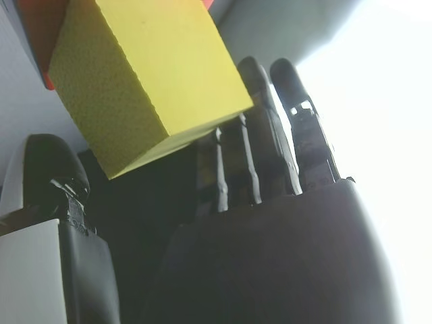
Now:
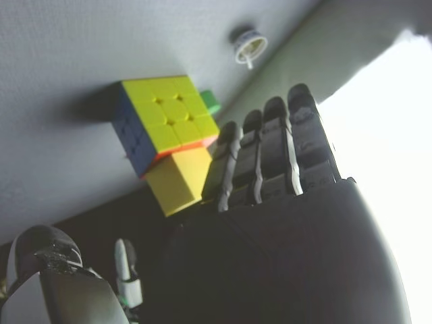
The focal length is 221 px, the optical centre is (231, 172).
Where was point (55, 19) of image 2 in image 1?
out of view
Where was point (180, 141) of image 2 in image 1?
out of view
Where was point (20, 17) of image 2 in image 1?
out of view
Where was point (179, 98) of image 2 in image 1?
out of view
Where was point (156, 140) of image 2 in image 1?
out of view
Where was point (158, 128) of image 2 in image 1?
out of view
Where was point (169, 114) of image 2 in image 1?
out of view
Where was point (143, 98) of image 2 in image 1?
out of view
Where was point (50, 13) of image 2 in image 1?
out of view
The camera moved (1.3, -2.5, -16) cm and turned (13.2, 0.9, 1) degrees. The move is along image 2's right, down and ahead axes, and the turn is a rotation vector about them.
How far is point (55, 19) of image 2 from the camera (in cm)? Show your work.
Match in image 1: out of view, so can't triangulate
Depth by eye ≈ 14.5 cm
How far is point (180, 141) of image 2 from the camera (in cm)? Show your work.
Match in image 1: out of view, so can't triangulate
Depth by eye ≈ 24.4 cm
